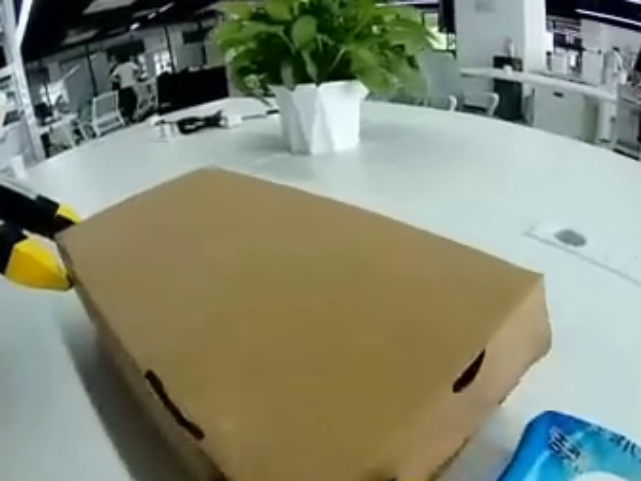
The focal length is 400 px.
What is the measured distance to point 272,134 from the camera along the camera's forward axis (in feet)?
2.92

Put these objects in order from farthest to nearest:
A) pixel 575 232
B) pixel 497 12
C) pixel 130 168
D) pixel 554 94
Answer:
pixel 497 12
pixel 554 94
pixel 130 168
pixel 575 232

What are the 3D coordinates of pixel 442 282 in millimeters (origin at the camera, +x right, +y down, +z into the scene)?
(50, 16, 160)

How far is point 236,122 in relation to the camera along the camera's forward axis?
105.4 cm

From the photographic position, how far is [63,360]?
27.2 centimetres

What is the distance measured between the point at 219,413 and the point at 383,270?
0.09 m

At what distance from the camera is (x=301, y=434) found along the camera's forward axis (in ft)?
0.34

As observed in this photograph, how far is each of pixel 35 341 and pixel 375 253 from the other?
1.059 feet

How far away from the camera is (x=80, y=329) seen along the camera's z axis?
307mm

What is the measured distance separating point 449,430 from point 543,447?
0.07 metres

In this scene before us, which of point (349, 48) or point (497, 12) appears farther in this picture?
point (497, 12)

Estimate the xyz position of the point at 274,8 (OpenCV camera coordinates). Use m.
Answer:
(-0.067, -0.377, 0.564)

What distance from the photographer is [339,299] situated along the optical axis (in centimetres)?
15.7

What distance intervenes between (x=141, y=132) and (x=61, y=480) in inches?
52.11

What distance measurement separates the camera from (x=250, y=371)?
12.7 centimetres

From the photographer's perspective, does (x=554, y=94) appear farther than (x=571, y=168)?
Yes

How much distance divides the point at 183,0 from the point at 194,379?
7.37 m

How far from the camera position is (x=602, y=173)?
1.930ft

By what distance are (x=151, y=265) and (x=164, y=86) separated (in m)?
2.92

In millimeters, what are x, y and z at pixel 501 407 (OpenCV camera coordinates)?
(109, 95, 206)

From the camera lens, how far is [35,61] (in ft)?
15.87

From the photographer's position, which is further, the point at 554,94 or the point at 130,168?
the point at 554,94

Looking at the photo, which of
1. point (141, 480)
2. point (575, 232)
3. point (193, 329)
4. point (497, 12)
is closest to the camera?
point (193, 329)
